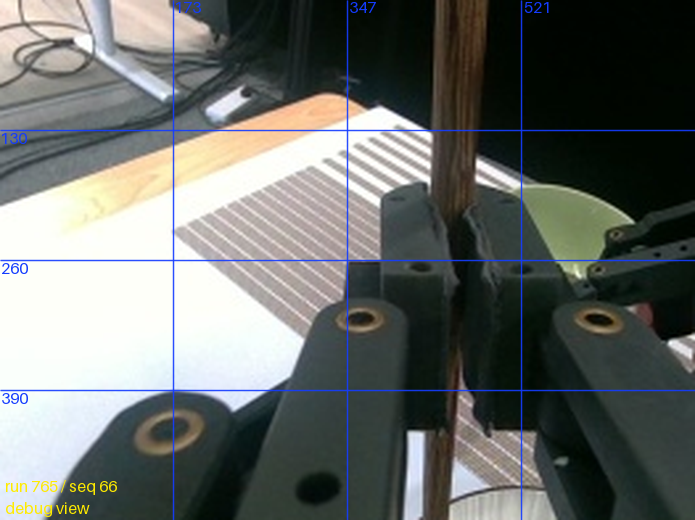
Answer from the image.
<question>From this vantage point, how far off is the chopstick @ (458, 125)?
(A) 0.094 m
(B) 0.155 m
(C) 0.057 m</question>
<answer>A</answer>
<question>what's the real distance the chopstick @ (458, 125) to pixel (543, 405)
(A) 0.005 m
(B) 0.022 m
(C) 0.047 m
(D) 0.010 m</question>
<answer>C</answer>
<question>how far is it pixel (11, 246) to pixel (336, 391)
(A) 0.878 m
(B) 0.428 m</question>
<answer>B</answer>
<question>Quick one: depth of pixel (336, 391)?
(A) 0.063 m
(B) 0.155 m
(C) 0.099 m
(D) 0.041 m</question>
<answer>A</answer>
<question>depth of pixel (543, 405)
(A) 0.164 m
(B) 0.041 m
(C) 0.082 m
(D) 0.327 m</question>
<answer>C</answer>
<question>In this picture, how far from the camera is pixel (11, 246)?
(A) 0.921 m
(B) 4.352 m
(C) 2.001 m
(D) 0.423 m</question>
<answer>D</answer>
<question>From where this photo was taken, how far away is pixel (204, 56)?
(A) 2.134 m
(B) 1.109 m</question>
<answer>A</answer>
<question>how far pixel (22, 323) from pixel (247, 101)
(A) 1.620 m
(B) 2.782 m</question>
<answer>A</answer>
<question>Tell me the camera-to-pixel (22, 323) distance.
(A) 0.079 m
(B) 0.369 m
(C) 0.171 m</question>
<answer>B</answer>
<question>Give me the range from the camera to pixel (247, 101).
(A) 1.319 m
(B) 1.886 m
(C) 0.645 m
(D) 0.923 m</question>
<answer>B</answer>
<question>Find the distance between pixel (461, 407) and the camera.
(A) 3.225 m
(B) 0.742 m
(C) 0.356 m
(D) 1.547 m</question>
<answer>C</answer>
